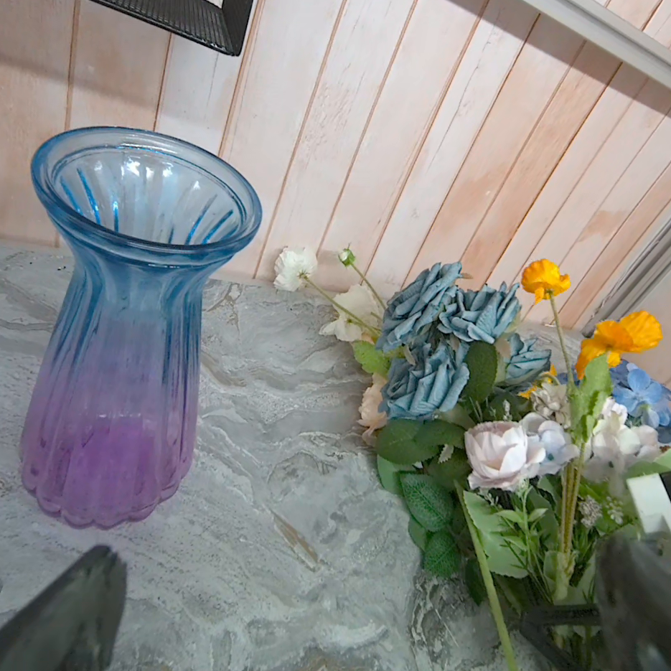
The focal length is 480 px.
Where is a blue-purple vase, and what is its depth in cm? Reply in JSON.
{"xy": [127, 329], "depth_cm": 24.0}
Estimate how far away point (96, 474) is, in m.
0.28
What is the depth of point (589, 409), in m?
0.37
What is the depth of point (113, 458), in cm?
27.5
